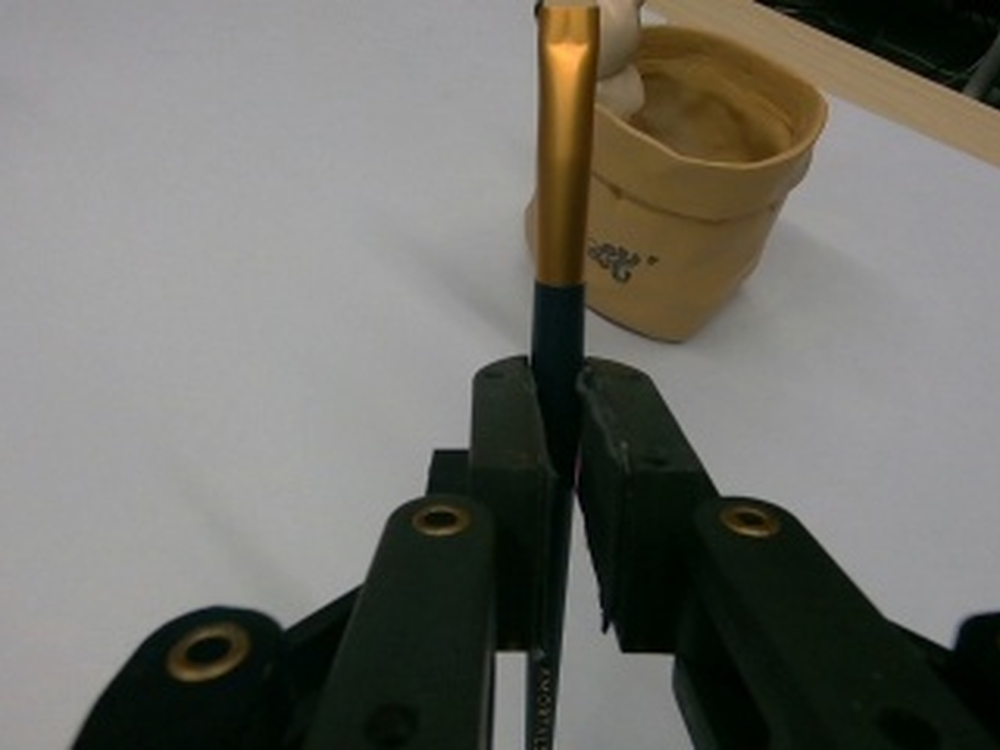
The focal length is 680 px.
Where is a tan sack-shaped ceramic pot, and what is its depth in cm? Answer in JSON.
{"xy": [701, 164], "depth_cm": 17.9}
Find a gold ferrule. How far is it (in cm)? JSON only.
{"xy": [570, 64], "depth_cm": 7.6}
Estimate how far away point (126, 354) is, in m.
0.23
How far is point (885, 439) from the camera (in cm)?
22.1
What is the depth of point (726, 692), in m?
0.06
